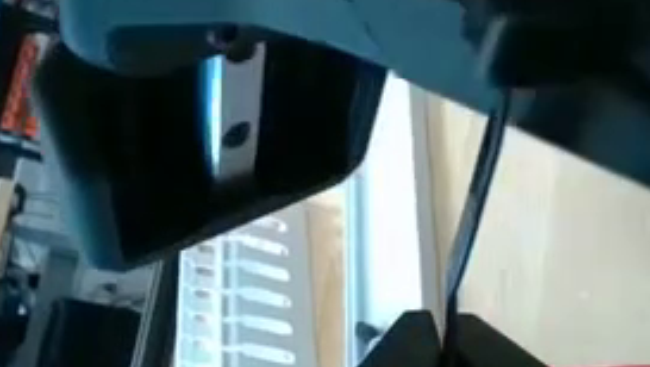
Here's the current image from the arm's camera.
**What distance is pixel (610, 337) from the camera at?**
20.9 cm, roughly.

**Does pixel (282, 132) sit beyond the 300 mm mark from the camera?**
no

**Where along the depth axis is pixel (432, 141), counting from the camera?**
It's 31.9 cm away.

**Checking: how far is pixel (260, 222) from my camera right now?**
It's 39.0 cm away.

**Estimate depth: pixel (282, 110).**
About 14.8 cm from the camera.

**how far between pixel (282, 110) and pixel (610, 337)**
roughly 12.1 cm

